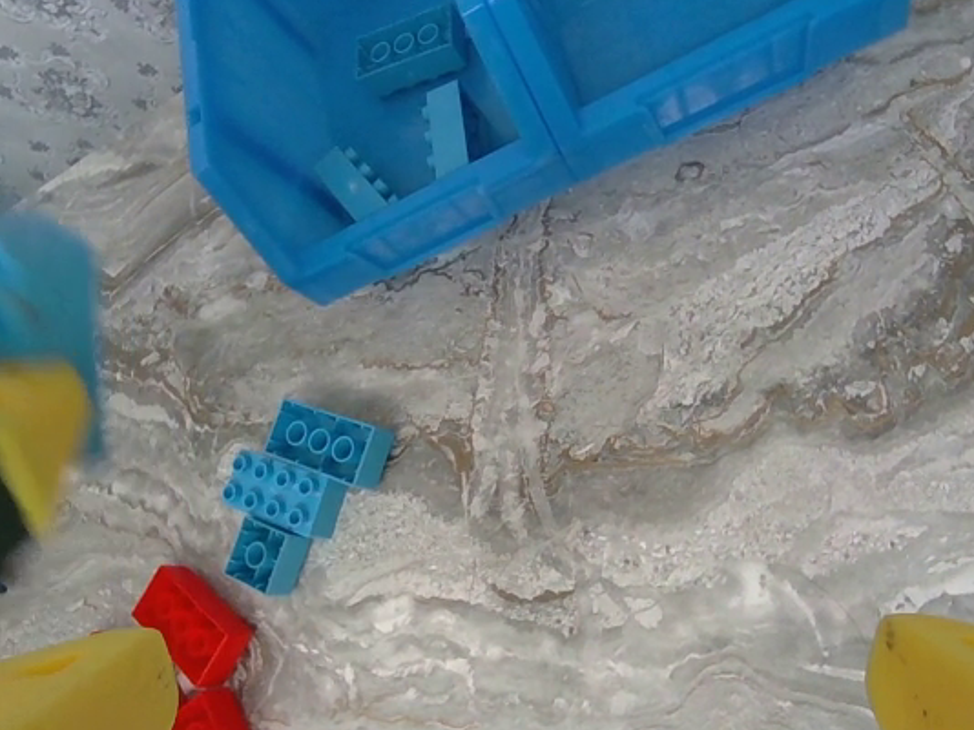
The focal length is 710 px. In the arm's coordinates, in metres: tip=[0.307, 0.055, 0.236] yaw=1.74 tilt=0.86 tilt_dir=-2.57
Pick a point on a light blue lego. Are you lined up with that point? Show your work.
Light blue lego: at (269, 557)
Spot straight below the gripper: (744, 633)
Offset right in the picture ≈ -0.226 m
Offset up in the picture ≈ 0.040 m
Picture right, in the arm's axes = (cos(yaw), sin(yaw)) = (cos(1.74), sin(1.74)) = (-0.168, 0.986)
Picture up, in the arm's axes = (-sin(yaw), cos(yaw)) = (-0.986, -0.168)
Move = offset right × picture right + offset up × picture up = -0.226 × (-0.168, 0.986) + 0.040 × (-0.986, -0.168) = (-0.001, -0.230) m
New position = tip + move = (0.307, 0.055) + (-0.001, -0.230) = (0.306, -0.175) m
Distance to move = √((-0.001)² + (-0.230)²) = 0.230 m
Lined up (within 0.02 m)? 0.230 ≥ 0.02, so no
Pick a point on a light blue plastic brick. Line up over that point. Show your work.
Light blue plastic brick: at (285, 495)
Spot straight below the gripper: (744, 633)
Offset right in the picture ≈ -0.218 m
Offset up in the picture ≈ 0.071 m
Picture right, in the arm's axes = (cos(yaw), sin(yaw)) = (cos(1.74), sin(1.74)) = (-0.168, 0.986)
Picture up, in the arm's axes = (-sin(yaw), cos(yaw)) = (-0.986, -0.168)
Move = offset right × picture right + offset up × picture up = -0.218 × (-0.168, 0.986) + 0.071 × (-0.986, -0.168) = (-0.033, -0.227) m
New position = tip + move = (0.307, 0.055) + (-0.033, -0.227) = (0.274, -0.172) m
Distance to move = √((-0.033)² + (-0.227)²) = 0.229 m
Lined up before moving (within 0.02 m)? 0.229 ≥ 0.02, so no
